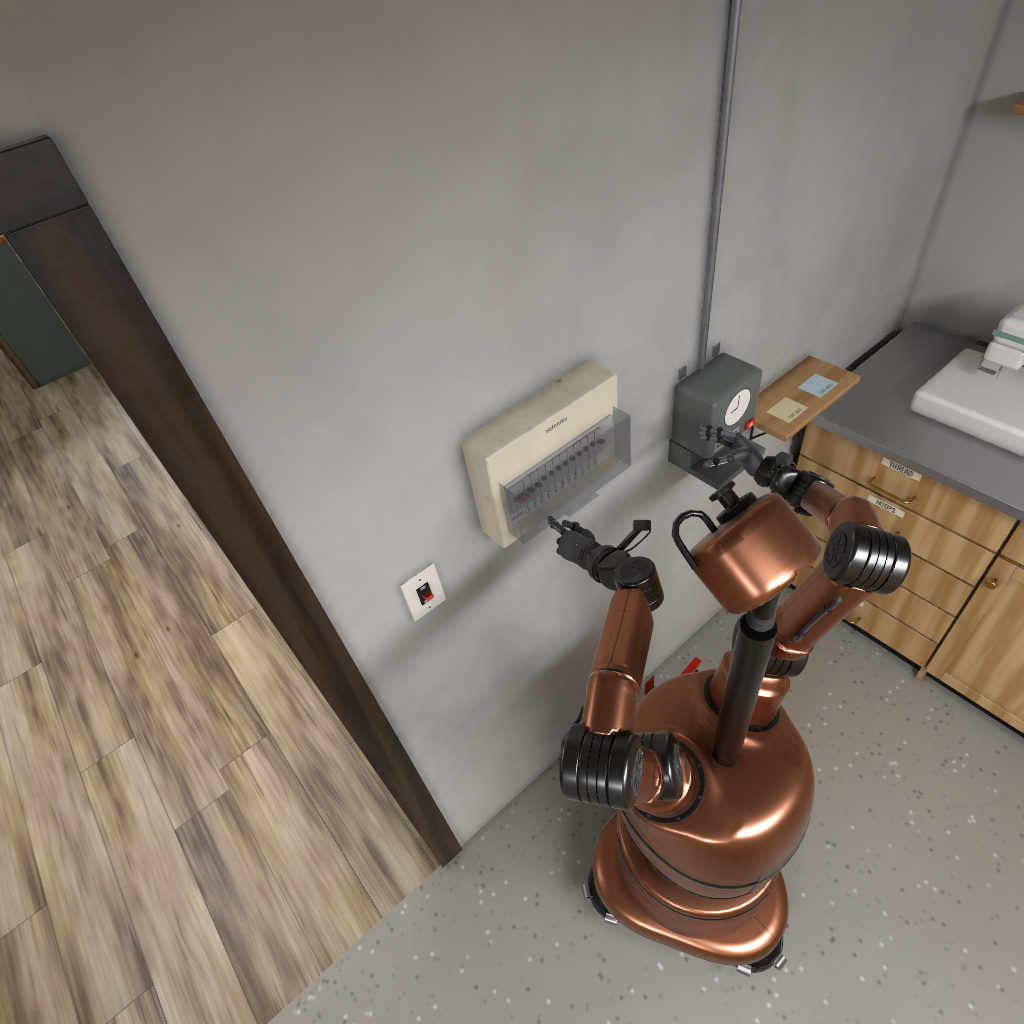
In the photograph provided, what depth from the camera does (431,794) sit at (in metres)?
1.78

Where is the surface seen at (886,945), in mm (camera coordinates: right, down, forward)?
(1020, 1180, 1794)

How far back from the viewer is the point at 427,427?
1090mm

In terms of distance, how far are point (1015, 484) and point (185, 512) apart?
11.164 ft

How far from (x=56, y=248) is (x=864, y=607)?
239.0 cm

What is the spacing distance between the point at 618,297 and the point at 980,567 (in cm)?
137.0

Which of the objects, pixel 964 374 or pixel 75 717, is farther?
pixel 75 717

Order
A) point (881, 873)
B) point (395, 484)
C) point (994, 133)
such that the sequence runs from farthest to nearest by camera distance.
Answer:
point (881, 873) → point (994, 133) → point (395, 484)

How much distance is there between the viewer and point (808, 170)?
1427mm

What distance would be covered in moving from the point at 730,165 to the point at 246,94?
918 mm

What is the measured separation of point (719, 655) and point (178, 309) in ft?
7.18

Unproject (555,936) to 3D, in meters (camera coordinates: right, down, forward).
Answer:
(0.126, 1.227, 1.905)

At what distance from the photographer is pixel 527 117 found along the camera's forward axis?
91.5cm

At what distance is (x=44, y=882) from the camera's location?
2191 mm

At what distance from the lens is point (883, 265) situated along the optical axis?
1928mm

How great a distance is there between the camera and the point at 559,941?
1.90 m

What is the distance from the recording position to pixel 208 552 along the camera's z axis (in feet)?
10.34

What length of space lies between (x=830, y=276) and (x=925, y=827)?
64.40 inches

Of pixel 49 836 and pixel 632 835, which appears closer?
pixel 632 835

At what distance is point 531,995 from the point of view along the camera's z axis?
1.82m

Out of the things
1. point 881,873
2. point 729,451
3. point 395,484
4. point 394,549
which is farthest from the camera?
point 881,873

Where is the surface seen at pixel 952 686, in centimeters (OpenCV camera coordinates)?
(143.5, 56.8, 214.6)

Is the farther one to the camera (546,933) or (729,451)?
(546,933)
